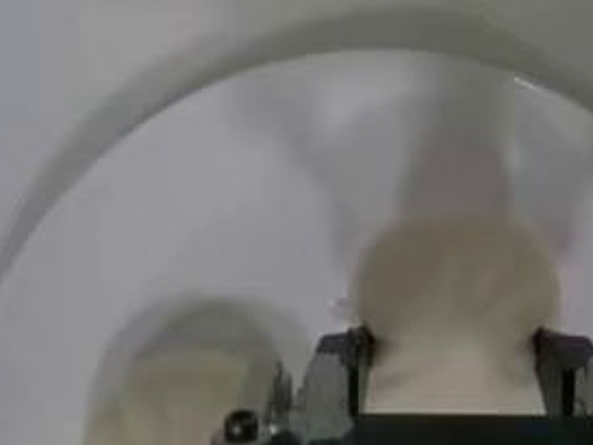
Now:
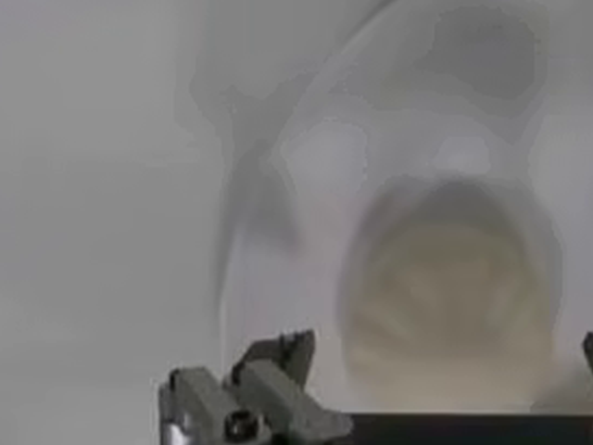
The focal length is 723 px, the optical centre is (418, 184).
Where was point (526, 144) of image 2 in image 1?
[279, 267]
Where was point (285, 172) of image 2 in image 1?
[15, 309]
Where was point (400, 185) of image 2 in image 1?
[146, 313]
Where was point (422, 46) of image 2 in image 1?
[160, 176]
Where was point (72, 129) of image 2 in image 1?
out of view
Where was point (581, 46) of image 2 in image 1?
[333, 168]
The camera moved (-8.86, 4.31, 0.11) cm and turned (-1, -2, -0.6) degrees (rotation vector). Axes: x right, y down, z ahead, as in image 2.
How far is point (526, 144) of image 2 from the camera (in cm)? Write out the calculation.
In image 1: (279, 267)
Lens distortion: small
Without the rotation = (279, 267) rotated by (1, 2, 0.6) degrees = (304, 252)
Parallax in x = 304 - 526 = -222 px
Pixels from centre = 304 - 418 = -114 px
Depth = (focal length · move right - pixels from centre · move ahead) / parallax = (723 · (-8.86) - (-114) · 0.11) / (-222) = (-6405.78 - (-12.54)) / (-222) = -6393.24 / (-222) = 28.8 cm
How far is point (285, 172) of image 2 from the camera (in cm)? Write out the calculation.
In image 1: (15, 309)
Lens distortion: small
Without the rotation = (15, 309) rotated by (1, 2, 0.6) degrees = (47, 290)
Parallax in x = 47 - 285 = -238 px
Pixels from centre = 47 - 418 = -371 px
Depth = (focal length · move right - pixels from centre · move ahead) / parallax = (723 · (-8.86) - (-371) · 0.11) / (-238) = (-6405.78 - (-40.81)) / (-238) = -6364.97 / (-238) = 26.7 cm
